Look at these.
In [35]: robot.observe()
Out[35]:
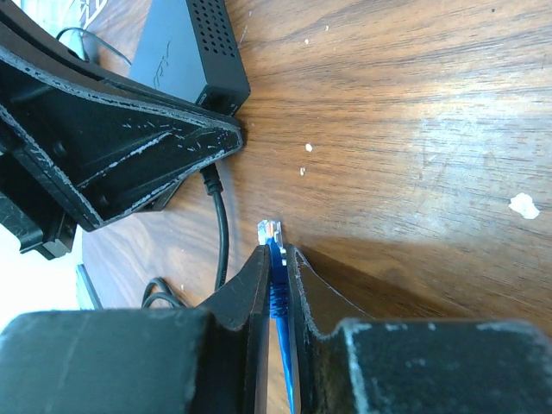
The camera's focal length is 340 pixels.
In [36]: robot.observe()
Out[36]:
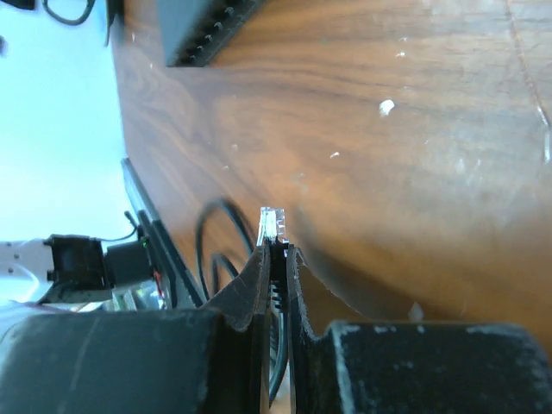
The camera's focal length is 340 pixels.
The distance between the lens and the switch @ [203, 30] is 16.7 centimeters.
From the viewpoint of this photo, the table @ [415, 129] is 9.4 centimeters away.
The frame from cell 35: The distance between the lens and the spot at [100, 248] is 52.8 centimeters.
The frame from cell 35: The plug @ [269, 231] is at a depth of 15.7 centimeters.
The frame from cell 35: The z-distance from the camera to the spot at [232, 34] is 18.5 centimeters.
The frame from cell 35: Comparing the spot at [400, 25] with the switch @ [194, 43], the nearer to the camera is the spot at [400, 25].
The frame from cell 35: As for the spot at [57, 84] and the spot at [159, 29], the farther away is the spot at [159, 29].
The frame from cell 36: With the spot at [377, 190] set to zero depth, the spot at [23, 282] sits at 27.1 centimeters.
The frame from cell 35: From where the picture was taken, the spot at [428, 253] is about 10.5 centimeters away.
